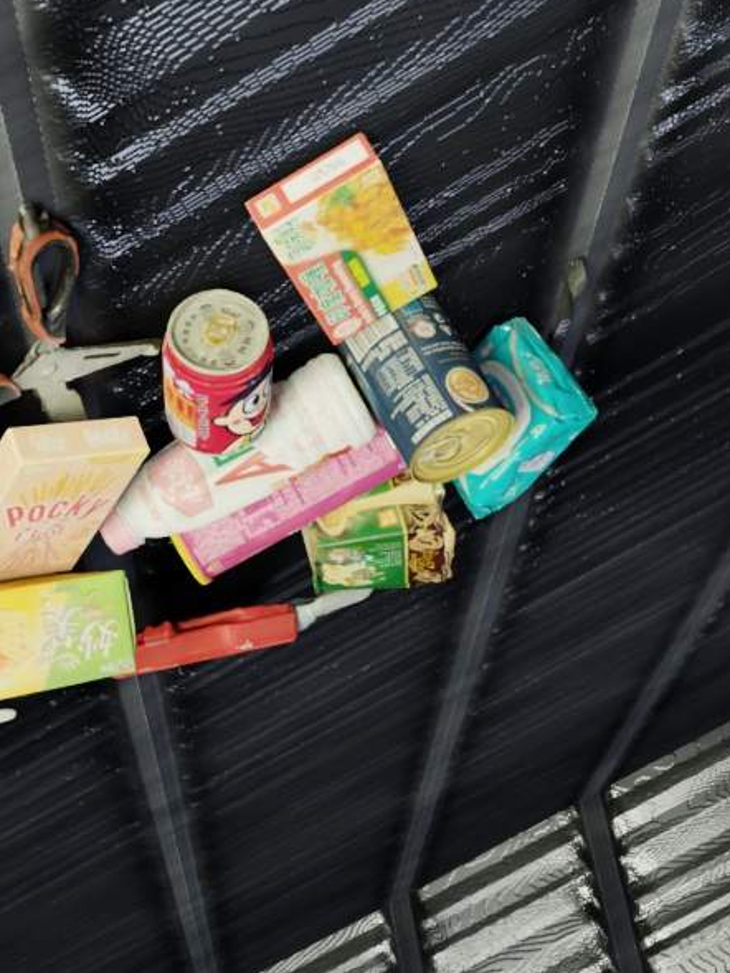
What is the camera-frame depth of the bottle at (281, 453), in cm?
102.6
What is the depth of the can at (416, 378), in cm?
100.3
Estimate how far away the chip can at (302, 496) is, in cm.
108.4
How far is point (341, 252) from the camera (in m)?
0.892
